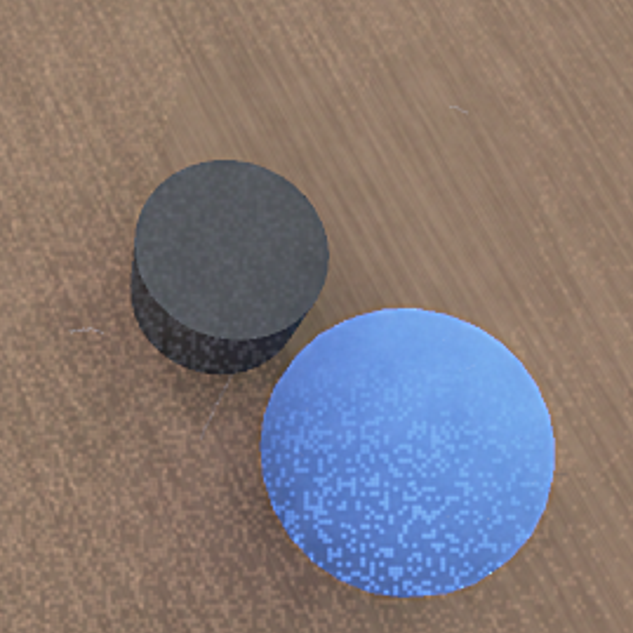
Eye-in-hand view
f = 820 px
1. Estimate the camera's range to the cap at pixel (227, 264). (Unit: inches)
8.0 inches.
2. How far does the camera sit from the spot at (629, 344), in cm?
26.1 centimetres.
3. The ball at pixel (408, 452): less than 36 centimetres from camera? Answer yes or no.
Yes.
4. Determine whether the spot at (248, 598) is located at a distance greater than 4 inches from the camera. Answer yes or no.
Yes.
